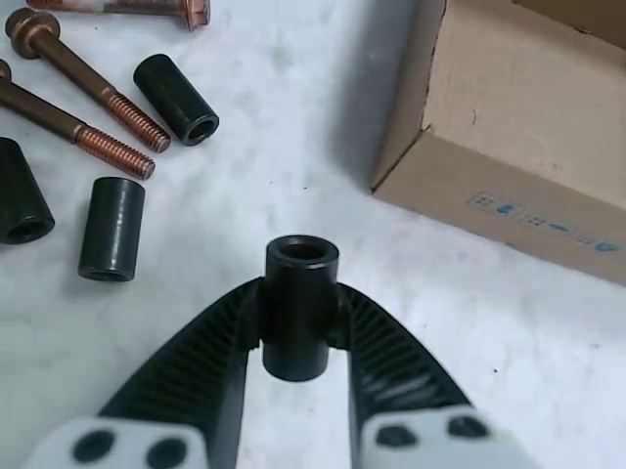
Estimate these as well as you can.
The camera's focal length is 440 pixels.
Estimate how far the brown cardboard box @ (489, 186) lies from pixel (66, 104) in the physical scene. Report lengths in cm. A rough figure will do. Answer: ~16 cm
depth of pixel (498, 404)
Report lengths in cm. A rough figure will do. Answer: ~15 cm
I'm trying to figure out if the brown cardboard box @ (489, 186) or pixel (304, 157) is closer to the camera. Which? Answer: the brown cardboard box @ (489, 186)
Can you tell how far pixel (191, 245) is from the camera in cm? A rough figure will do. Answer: ~16 cm
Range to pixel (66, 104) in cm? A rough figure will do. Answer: ~17 cm
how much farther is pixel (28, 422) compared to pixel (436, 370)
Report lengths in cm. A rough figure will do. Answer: ~4 cm
